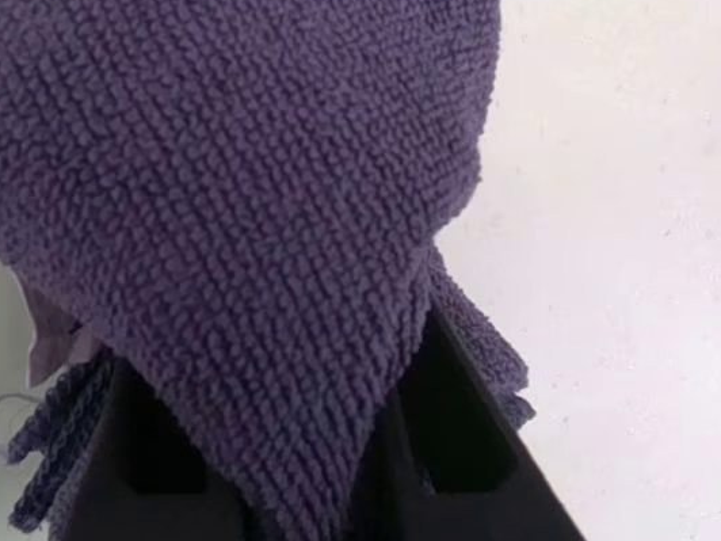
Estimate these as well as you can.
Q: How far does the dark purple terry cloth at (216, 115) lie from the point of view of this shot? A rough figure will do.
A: ~0.08 metres.
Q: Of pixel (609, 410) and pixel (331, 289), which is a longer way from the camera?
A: Pixel (609, 410).
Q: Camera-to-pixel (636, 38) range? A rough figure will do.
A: ~0.18 metres.
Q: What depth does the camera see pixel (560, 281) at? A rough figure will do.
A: ~0.18 metres.
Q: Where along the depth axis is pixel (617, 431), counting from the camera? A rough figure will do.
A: ~0.19 metres.
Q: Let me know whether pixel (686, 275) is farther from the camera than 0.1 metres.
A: Yes.
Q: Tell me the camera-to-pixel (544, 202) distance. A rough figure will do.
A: ~0.18 metres.
